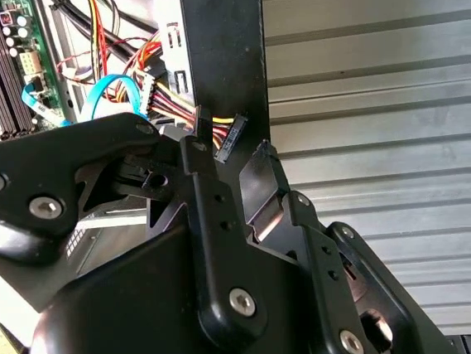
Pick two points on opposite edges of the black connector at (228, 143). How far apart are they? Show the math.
True span ≈ 2.4 cm
Opposite edges: (220, 160), (242, 116)
Span in the image = √((242 - 220)² + (160 - 116)²) = 49 px
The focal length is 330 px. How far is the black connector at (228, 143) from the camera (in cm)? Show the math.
Distance from the camera = focal length × true span / span in the image = 330 × 2.4 / 49 = 16.2 cm
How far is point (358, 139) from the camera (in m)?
0.348
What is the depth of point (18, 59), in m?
0.311
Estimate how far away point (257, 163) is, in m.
0.149
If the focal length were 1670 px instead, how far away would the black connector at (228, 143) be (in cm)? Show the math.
Distance from the camera = focal length × true span / span in the image = 1670 × 2.4 / 49 = 81.8 cm
